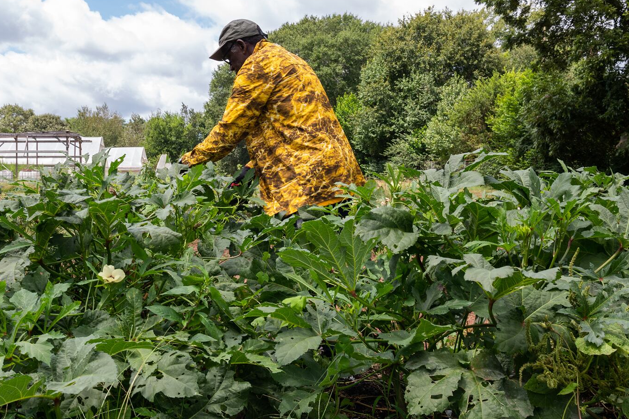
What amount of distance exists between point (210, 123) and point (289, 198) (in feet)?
129

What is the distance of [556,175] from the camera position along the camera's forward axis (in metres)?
1.47

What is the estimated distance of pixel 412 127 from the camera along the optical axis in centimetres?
2697

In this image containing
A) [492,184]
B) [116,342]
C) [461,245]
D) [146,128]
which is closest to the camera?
[116,342]

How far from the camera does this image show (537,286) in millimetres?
1013

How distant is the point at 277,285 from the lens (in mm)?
1184

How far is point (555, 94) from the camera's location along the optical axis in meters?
14.6

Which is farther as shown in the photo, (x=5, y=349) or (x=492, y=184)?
(x=492, y=184)

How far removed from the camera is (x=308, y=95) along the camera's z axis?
9.31ft

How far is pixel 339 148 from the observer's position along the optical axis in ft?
9.43

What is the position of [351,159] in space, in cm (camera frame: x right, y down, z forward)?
(23, -31, 298)

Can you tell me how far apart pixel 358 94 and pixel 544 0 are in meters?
16.2

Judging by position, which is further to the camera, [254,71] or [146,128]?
[146,128]

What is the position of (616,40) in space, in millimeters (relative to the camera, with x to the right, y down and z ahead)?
(7784, -4367, 12475)

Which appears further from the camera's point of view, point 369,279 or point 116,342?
point 369,279

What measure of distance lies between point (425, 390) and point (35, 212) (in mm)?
1037

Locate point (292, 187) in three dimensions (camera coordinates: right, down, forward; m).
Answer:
(-0.13, -0.13, 2.73)

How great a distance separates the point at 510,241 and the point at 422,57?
28.9 m

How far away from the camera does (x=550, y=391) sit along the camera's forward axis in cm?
93

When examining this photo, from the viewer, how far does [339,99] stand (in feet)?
114

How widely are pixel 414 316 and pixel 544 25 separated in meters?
16.0

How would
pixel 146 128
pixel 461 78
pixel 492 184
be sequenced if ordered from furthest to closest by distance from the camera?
pixel 146 128, pixel 461 78, pixel 492 184

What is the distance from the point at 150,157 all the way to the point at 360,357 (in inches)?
1844
